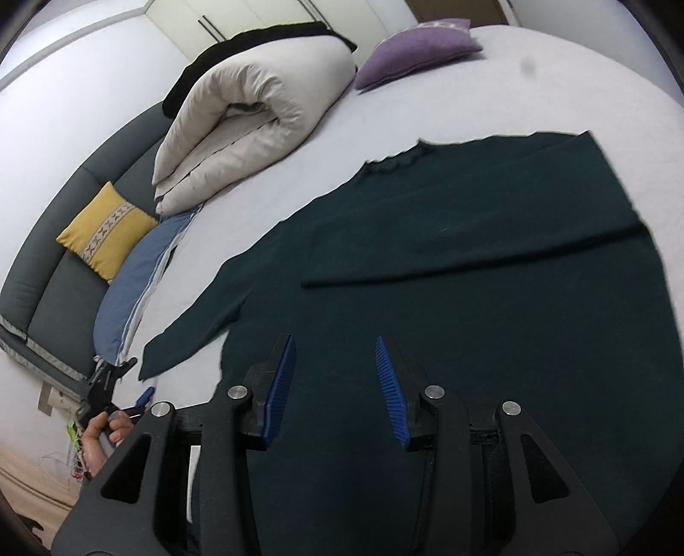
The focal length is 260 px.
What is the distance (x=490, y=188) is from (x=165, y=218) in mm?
1229

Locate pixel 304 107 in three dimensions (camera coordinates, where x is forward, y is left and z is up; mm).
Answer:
(556, 75, 412)

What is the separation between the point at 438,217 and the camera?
0.817 feet

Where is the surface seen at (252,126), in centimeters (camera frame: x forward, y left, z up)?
(65.9, 24.1, 43.1)

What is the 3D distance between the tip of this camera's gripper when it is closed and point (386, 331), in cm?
9.7

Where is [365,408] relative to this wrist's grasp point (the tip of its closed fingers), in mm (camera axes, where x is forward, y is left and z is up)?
(55, -23, -68)

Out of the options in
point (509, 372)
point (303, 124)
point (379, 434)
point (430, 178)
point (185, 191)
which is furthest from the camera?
point (185, 191)

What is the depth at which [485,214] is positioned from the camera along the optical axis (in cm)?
21.6

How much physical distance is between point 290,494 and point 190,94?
91.7cm

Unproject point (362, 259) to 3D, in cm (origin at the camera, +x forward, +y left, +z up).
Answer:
(27.7, -2.9, 1.5)

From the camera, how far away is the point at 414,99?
0.46 m

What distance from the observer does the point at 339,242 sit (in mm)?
314

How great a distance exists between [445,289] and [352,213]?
17.3 cm

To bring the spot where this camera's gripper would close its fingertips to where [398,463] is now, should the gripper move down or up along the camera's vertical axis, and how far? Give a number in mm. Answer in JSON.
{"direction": "down", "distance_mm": 96}

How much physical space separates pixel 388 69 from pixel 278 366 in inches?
32.10

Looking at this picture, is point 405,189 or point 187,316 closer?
point 405,189

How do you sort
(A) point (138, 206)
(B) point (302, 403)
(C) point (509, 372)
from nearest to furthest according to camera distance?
(C) point (509, 372) → (B) point (302, 403) → (A) point (138, 206)

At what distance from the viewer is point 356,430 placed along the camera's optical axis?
17.7 cm

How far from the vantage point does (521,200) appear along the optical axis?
19.6 cm

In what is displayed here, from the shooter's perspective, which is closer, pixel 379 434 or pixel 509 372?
pixel 509 372

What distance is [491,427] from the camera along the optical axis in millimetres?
61

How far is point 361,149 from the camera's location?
0.45 metres

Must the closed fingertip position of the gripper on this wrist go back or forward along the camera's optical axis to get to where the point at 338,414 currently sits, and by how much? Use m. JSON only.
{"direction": "forward", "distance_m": 0.064}

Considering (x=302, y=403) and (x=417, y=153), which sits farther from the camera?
(x=417, y=153)

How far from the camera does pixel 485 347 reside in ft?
0.52

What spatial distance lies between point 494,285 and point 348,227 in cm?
18.9

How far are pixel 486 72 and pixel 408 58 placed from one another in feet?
0.82
